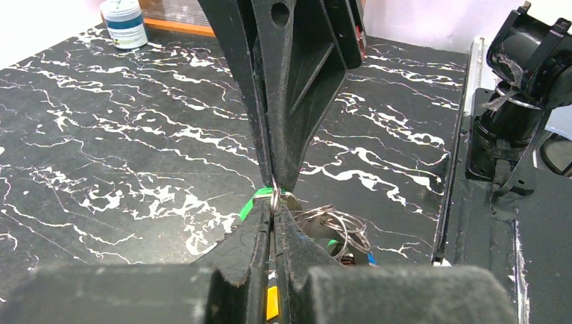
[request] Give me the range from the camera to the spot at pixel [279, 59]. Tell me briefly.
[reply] 14.0 cm or so.
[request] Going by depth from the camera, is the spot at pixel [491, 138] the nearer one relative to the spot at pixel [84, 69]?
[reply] Yes
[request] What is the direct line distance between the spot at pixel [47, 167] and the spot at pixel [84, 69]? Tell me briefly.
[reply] Just about 23.6 cm.
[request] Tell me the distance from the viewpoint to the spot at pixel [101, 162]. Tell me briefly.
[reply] 37.7 cm.
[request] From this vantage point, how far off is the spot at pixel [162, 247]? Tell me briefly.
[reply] 29.9 cm or so.
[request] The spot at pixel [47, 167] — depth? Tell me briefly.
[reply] 36.9 cm.
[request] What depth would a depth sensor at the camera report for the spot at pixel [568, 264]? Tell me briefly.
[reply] About 29.8 cm from the camera.
